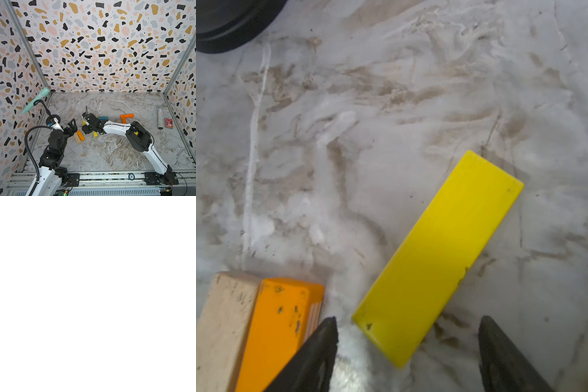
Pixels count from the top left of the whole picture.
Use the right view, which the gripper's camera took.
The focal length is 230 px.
**Question:** In camera terms, does the TCP go up or down to point at the bare wood block at (217, 333)?
a) down b) up
**Answer:** a

**Question:** how about the yellow block at (438, 251), up or down from the tool axis in the gripper cam?
a) up b) down
**Answer:** a

**Question:** Along the approach direction, how far is the bare wood block at (217, 333) past the fingertips in cm? A rough figure will do.
**Answer:** 1 centimeter.

**Question:** How far would the fingers have to move in a straight line to touch the orange block at (280, 325)?
a) 2 centimeters b) 6 centimeters c) 4 centimeters
**Answer:** b

**Question:** How much lateral travel brings the tool tip in line with the bare wood block at (217, 333)?
a) right: 9 centimeters b) left: 9 centimeters
**Answer:** b

